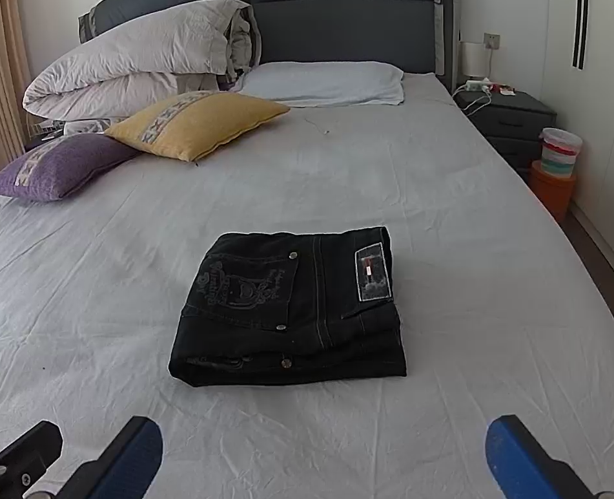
Given 53 centimetres, is the pants at (290, 320) nearer the camera than that? True or false?
Answer:
true
Has the yellow pillow at (196, 123) got more than 200 centimetres of space between it and the camera? True or false?
Answer:
false
Next: the spot at pixel (41, 31) or the spot at pixel (348, 105), which is closer to the camera?
Answer:
the spot at pixel (348, 105)
What is the direct line distance between the pants at (290, 320) and the small dark night table at (509, 110)?
Answer:
165.1 centimetres
The white pillow at (328, 82) and the purple pillow at (61, 168): which is further from the camera?
Answer:
the white pillow
How big is the depth gap between the small dark night table at (509, 110) and the folded grey blanket at (141, 55)?
Answer:
29.1 centimetres
